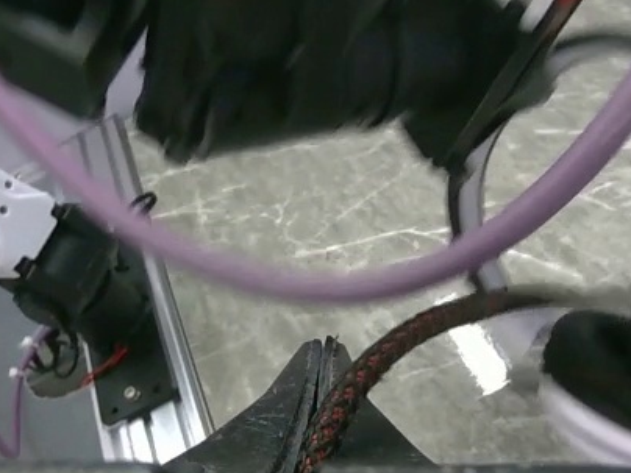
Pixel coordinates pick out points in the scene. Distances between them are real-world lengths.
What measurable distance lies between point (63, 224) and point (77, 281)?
0.147ft

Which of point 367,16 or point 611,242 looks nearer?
point 367,16

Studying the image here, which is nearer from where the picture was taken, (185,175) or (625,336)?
(625,336)

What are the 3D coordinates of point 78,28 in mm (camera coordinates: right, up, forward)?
(-66, 58, 179)

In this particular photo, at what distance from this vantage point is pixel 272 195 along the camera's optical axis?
0.616 meters

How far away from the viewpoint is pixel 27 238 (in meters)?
0.448

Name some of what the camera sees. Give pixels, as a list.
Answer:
- braided black cable (420,330)

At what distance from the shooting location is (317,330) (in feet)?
1.686

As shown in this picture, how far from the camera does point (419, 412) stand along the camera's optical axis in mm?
446

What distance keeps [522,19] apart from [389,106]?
52mm

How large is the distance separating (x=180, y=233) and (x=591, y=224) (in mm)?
384

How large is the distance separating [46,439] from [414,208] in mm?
384

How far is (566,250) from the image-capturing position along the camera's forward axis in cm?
48.2

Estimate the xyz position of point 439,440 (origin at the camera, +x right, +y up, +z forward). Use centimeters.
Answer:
(8.9, -14.8, 43.0)

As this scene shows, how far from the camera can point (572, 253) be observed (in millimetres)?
479

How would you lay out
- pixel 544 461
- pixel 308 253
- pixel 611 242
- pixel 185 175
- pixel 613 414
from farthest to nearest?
pixel 185 175 → pixel 308 253 → pixel 611 242 → pixel 544 461 → pixel 613 414

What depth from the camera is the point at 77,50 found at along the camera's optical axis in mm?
176

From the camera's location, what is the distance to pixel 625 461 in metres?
0.261
